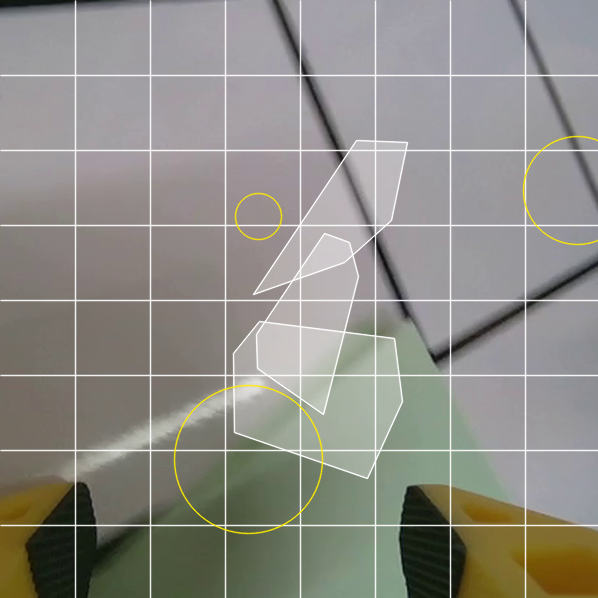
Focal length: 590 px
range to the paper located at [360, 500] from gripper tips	4.0 centimeters
